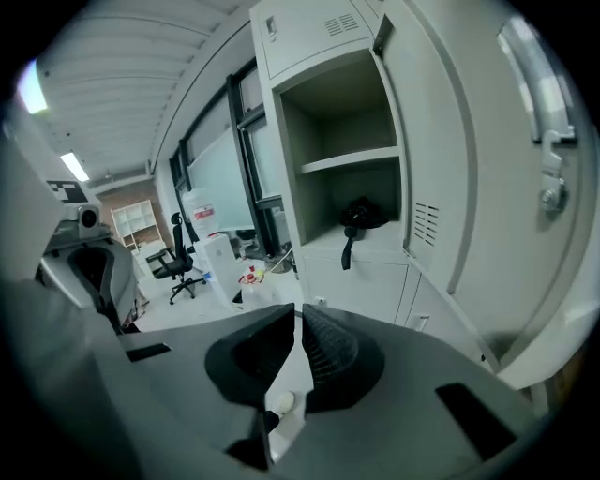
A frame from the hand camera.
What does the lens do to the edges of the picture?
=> The wide-angle view bends straight lines and leaves the corners black.
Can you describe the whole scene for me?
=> A gripper with dark jaws is in the foreground, facing a pale metal locker with its door open and a black item with a hanging strap on a shelf. To the left is a bright room with windows, an office chair, a white shelving unit and ceiling lights.
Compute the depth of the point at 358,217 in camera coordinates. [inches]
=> 15.8 inches
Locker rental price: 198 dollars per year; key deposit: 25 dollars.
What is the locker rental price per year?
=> 198 dollars
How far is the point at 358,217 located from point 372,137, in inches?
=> 15.8 inches
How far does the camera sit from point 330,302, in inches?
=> 16.0 inches
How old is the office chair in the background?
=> Can't tell from the photo.
